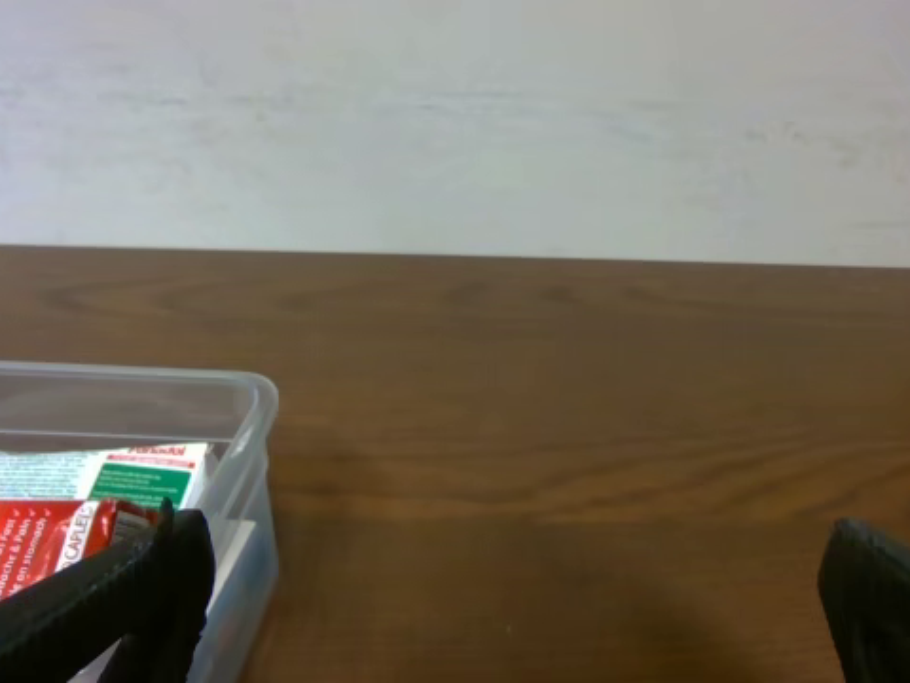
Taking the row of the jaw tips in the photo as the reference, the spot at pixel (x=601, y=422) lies above it.
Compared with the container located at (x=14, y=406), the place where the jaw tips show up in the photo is lower.
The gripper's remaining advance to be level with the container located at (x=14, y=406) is 0.145 metres.
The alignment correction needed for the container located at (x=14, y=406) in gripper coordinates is 0.209 metres left and 0.059 metres down.
